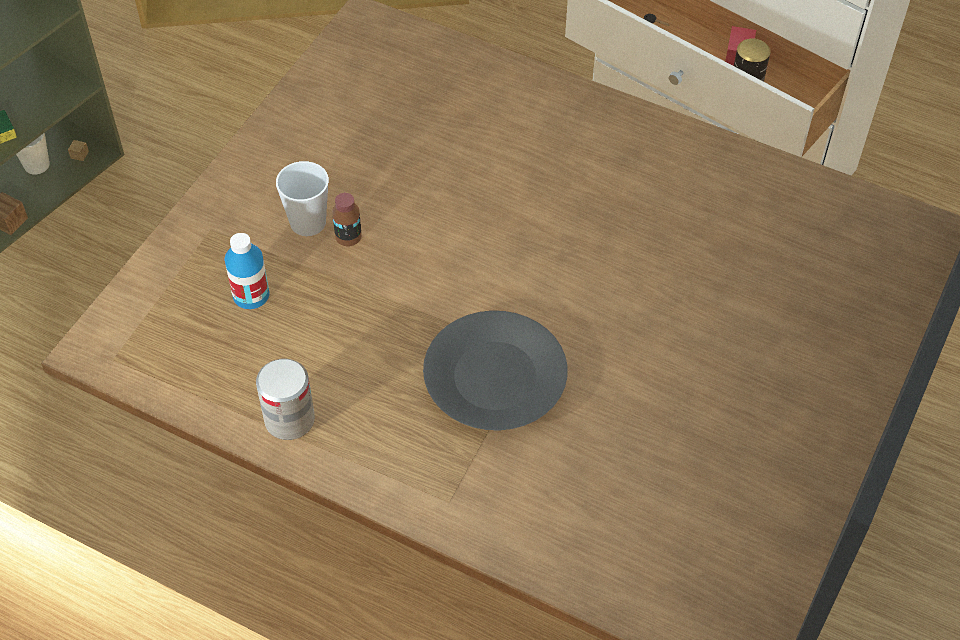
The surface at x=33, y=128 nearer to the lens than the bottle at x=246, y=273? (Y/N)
N
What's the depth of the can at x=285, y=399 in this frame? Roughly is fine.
2.0 meters
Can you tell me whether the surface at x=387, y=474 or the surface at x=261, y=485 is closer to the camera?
The surface at x=387, y=474
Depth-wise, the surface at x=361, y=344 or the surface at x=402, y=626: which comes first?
The surface at x=361, y=344
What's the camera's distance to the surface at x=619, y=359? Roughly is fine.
2.2 meters
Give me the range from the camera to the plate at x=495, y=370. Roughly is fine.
2.2 meters
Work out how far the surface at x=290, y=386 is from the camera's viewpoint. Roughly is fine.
2.1 meters
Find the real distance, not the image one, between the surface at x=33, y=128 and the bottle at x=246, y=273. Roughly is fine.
1.1 meters
